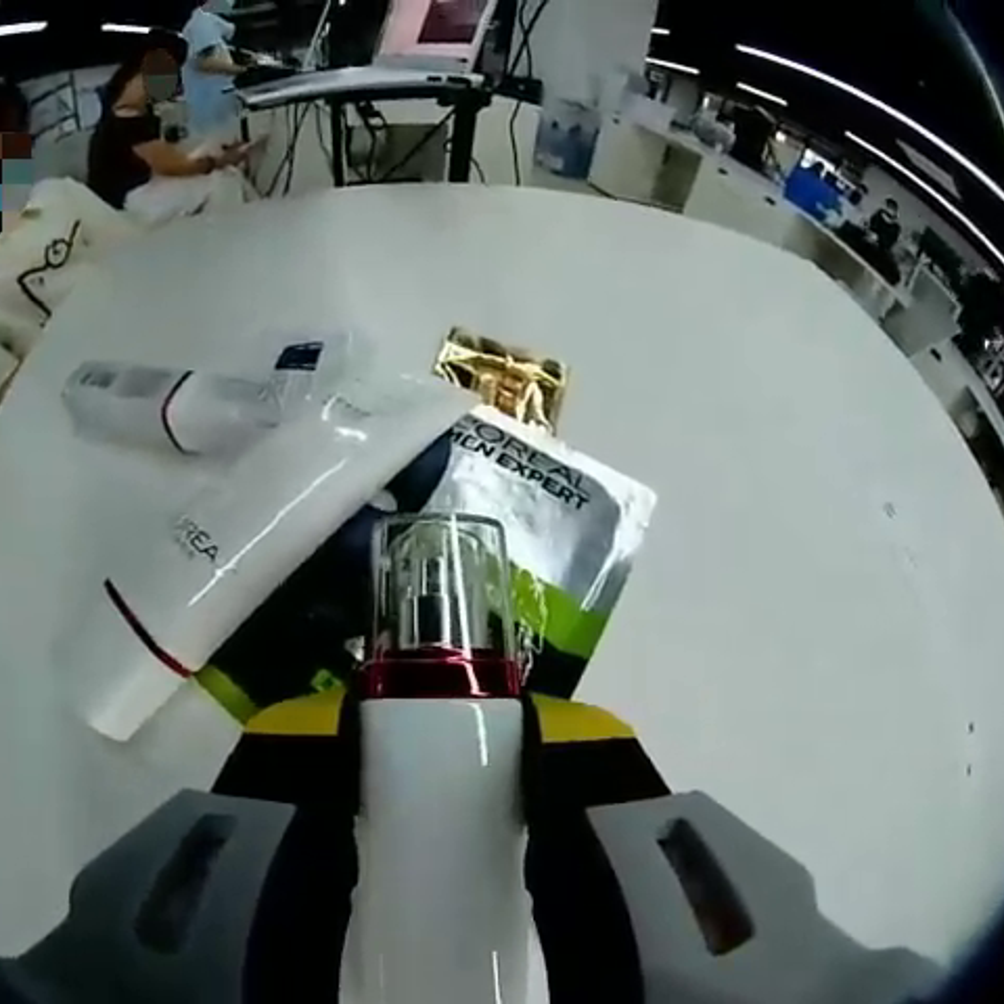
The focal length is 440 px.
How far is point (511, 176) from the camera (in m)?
1.615
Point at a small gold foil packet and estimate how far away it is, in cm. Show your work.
Location: (503, 375)
Opposite edges: (437, 354), (561, 399)
Size in the image = sqrt((561 - 437)**2 + (399 - 354)**2) = 132 px
Real size ~ 6.6 cm
Distance = focal length * real size / size in the image = 440 * 6.6 / 132 = 22.0 cm
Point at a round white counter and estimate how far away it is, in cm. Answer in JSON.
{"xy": [787, 461], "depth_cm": 20.7}
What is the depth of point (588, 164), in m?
2.691
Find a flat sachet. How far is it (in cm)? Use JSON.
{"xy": [544, 515], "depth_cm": 16.5}
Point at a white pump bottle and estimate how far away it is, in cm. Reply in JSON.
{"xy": [436, 839], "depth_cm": 7.3}
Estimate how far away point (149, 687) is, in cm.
10.0
